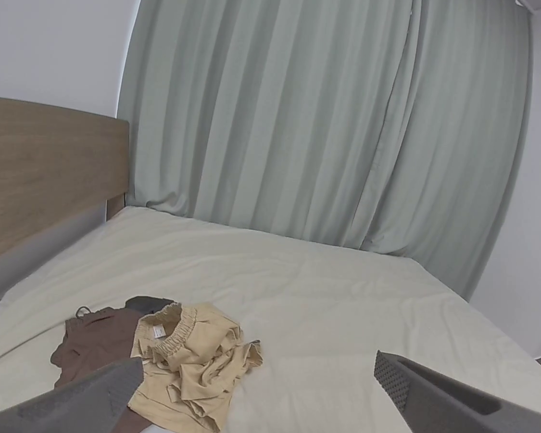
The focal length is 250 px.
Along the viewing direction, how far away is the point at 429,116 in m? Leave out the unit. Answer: 1.406
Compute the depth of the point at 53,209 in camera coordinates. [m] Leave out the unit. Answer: 0.644
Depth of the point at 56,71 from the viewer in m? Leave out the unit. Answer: 0.613
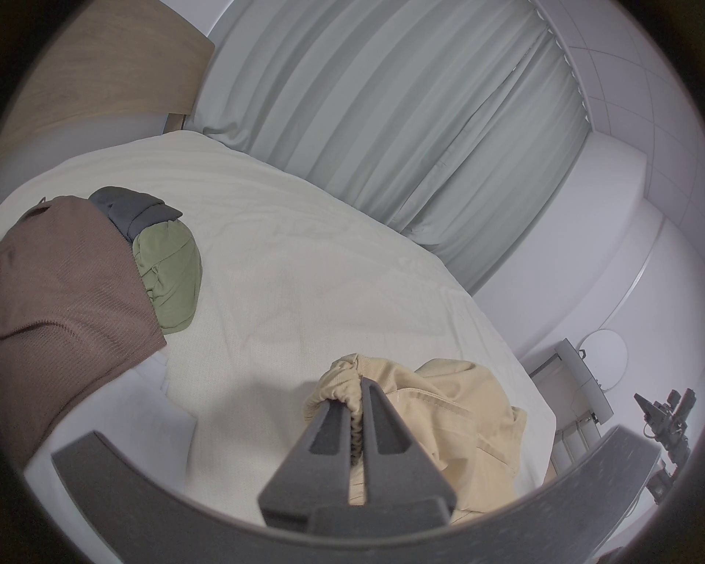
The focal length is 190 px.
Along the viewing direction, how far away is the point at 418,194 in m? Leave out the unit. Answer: 1.151
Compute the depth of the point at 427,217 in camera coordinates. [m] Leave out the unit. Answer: 1.301
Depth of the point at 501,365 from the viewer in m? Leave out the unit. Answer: 0.553
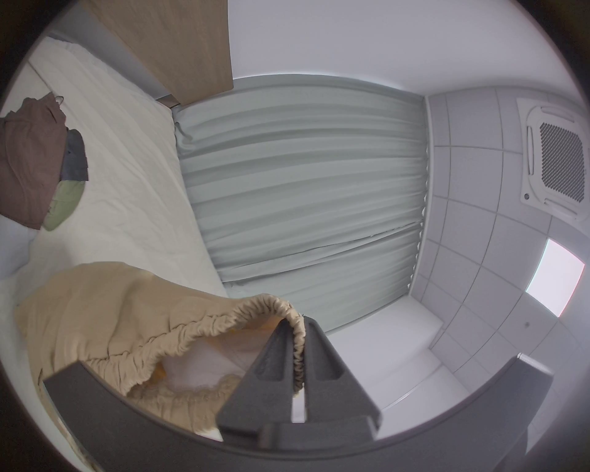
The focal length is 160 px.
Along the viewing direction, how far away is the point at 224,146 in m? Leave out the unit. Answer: 0.999
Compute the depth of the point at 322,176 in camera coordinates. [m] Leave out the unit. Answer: 1.263
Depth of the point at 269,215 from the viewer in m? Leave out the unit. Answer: 1.279
